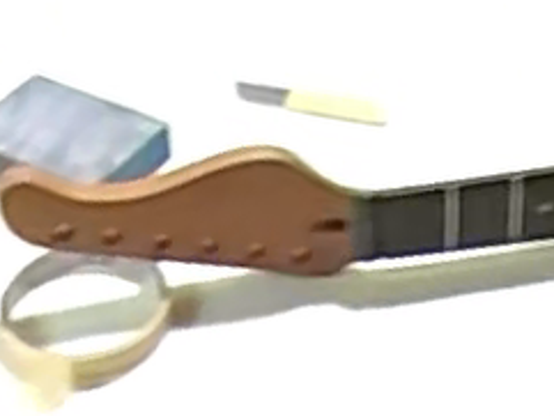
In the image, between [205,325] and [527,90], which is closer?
[205,325]

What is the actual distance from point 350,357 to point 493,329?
0.254 feet

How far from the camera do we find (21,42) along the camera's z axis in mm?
1212

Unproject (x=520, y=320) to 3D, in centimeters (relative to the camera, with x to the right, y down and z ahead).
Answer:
(12.8, 5.9, 71.6)

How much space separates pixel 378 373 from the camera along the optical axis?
73.8 cm

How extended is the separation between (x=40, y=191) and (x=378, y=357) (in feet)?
0.65

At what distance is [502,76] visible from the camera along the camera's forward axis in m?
1.21

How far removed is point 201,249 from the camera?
2.361ft

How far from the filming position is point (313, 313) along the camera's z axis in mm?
729

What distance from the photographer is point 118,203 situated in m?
0.69

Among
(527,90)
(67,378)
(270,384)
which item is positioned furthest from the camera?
(527,90)

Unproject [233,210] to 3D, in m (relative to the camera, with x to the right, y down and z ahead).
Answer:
(-0.022, 0.001, 0.710)

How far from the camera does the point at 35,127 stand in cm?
80.9

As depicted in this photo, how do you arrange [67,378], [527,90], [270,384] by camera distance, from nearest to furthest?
[67,378] → [270,384] → [527,90]

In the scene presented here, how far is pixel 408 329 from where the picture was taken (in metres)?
0.72

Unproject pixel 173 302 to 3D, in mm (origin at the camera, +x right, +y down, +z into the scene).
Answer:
(-53, 49, 721)

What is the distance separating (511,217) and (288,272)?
0.404 ft

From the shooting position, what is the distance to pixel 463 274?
735mm

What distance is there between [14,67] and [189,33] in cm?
17.4

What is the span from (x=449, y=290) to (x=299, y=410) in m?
0.10

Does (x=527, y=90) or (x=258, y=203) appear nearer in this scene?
(x=258, y=203)

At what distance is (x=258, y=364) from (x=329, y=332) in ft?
0.14

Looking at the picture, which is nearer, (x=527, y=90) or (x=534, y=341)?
(x=534, y=341)
